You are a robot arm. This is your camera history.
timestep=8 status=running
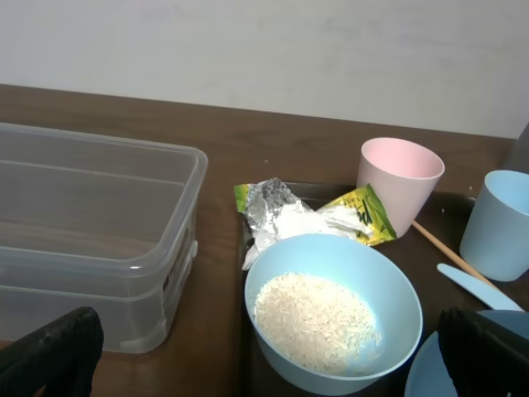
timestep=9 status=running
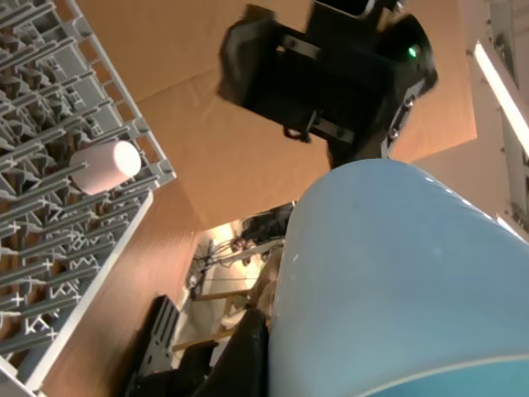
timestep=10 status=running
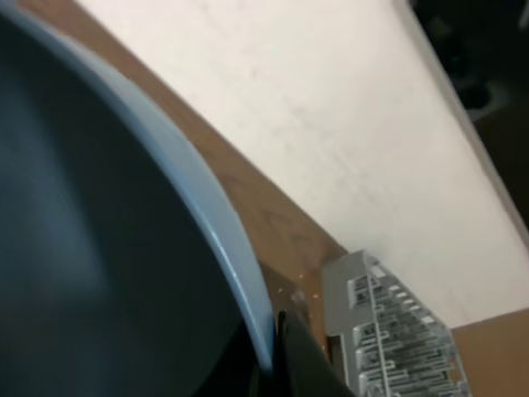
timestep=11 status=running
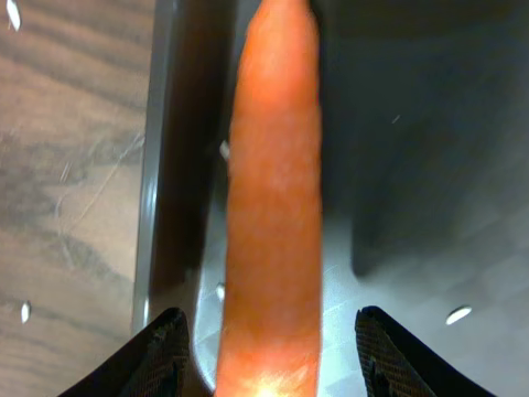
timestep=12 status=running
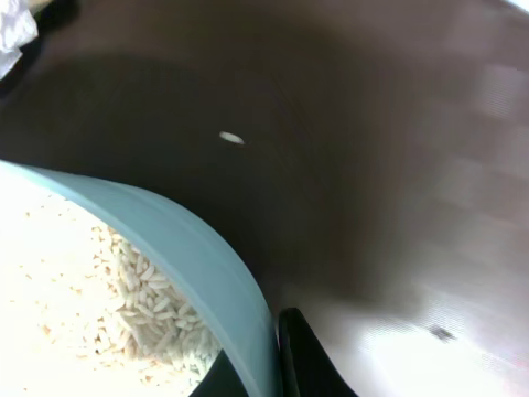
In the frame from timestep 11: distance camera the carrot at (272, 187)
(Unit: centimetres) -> Approx. 7.8 cm.
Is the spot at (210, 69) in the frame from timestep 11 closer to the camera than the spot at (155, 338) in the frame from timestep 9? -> Yep.
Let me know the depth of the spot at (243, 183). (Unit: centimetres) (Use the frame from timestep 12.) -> Approx. 10.6 cm.
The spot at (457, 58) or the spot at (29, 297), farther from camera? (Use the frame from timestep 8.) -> The spot at (457, 58).
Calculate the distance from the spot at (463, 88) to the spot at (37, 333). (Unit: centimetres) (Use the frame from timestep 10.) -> Approx. 67.8 cm.
